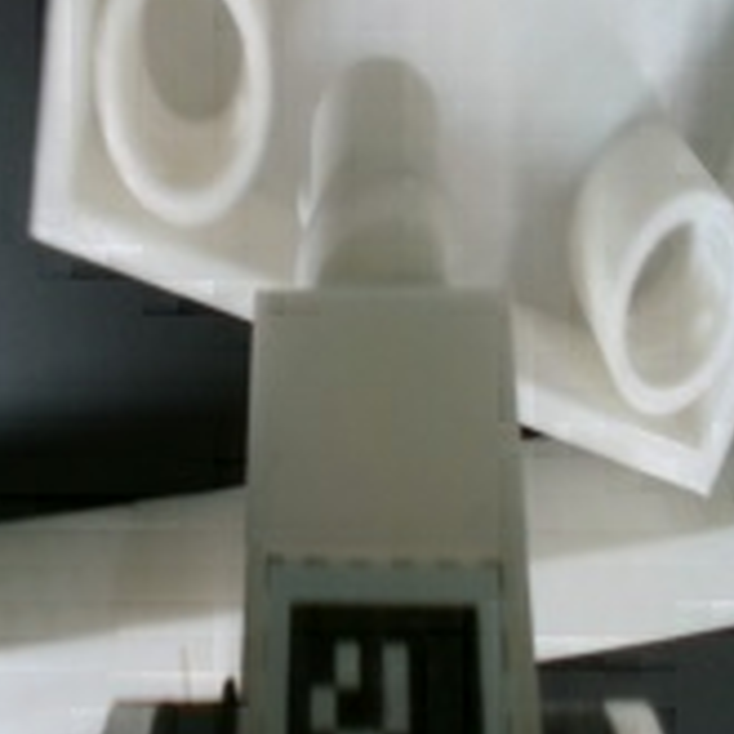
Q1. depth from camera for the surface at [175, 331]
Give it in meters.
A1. Estimated at 0.185 m.

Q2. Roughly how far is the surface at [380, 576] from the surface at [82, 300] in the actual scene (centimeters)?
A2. That's roughly 13.1 cm.

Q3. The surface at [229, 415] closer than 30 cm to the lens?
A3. Yes.

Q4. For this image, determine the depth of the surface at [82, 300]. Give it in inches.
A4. Somewhere near 7.0 in.

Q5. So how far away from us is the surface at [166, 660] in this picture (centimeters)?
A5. Close to 18.1 cm.

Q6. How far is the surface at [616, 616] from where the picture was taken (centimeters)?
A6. I'd say 19.4 cm.

